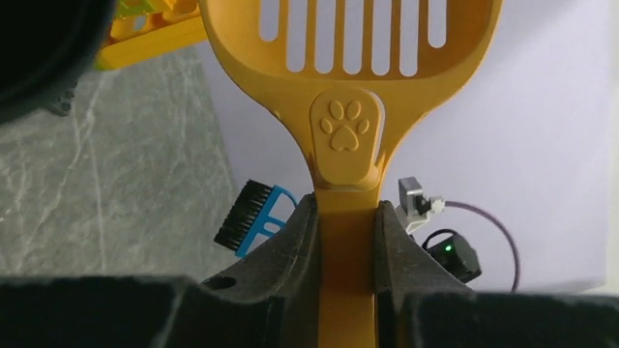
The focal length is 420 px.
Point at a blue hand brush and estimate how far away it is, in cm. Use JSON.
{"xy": [247, 220], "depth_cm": 50.7}
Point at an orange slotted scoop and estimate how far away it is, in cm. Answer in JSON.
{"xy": [349, 112], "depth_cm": 11.5}
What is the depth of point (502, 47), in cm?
87.6
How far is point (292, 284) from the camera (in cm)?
7.5
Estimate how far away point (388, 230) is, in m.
0.11
